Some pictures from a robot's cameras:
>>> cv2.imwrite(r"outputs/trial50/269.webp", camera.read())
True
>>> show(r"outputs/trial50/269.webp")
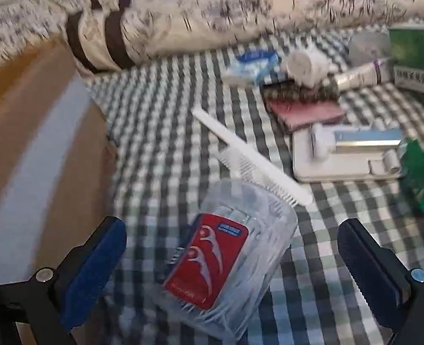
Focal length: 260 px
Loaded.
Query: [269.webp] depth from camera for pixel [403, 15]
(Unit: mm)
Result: 332 millimetres.
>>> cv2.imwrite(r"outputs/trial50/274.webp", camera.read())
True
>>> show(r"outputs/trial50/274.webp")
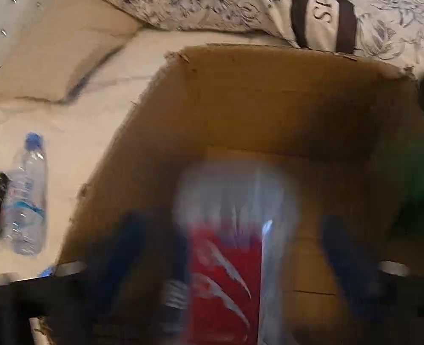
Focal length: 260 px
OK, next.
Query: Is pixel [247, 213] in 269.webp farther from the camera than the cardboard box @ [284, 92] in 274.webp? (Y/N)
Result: N.
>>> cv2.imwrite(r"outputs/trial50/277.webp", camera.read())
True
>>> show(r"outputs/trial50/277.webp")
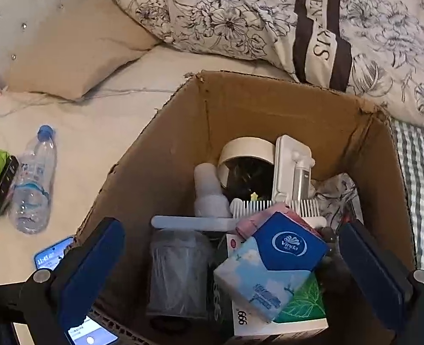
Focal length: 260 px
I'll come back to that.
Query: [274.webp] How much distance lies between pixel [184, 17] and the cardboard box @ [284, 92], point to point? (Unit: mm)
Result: 397 millimetres.
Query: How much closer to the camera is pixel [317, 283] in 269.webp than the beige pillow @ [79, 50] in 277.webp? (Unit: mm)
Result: 394 millimetres.
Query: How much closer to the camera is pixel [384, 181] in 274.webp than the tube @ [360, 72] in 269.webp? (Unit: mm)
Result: 40 millimetres.
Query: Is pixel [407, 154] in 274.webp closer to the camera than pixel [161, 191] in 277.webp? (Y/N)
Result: Y.
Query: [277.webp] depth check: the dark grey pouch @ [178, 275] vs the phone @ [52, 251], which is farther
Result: The phone.
